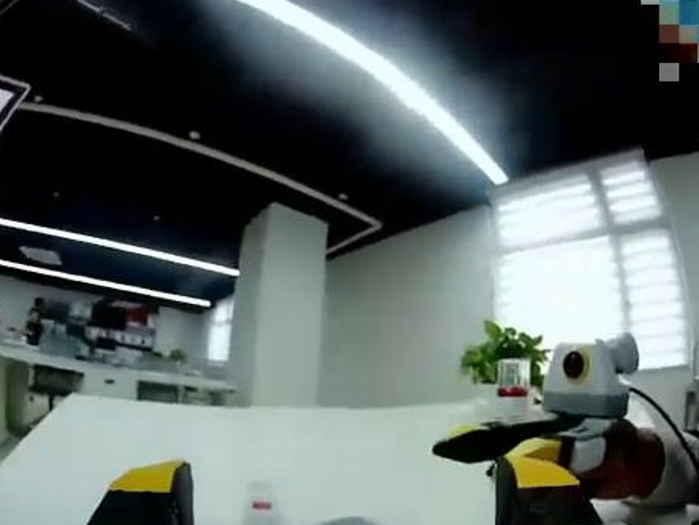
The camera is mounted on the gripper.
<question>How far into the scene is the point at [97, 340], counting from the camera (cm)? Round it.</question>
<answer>400 cm</answer>
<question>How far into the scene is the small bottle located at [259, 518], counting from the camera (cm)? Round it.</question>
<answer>18 cm</answer>
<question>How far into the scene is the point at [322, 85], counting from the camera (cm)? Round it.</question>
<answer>223 cm</answer>
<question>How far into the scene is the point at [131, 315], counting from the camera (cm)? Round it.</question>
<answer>453 cm</answer>
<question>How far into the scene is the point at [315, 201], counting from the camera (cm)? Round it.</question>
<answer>362 cm</answer>
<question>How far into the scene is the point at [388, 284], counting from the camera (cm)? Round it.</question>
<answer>388 cm</answer>
